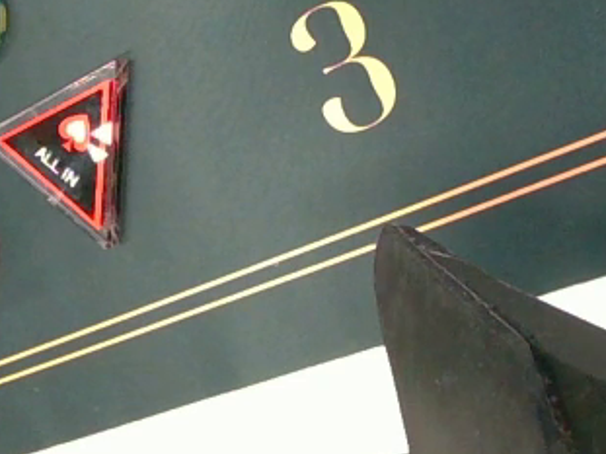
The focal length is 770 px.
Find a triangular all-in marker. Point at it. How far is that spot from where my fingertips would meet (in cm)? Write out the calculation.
Where the fingertips would meet: at (185, 234), depth ≈ 14.9 cm
Triangular all-in marker: at (63, 145), depth ≈ 29.2 cm
Forward = object depth - fingertip depth = 29.2 - 14.9 = 14.3 cm
Right of the fingertips ≈ -4.9 cm
Down from the fingertips ≈ -1.6 cm
Total distance = √(forward² + right² + down²) = √(14.3² + (-4.9)² + (-1.6)²) = 15.2 cm
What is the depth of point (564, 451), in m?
0.073
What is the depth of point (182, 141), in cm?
28.1
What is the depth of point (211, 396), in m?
0.288
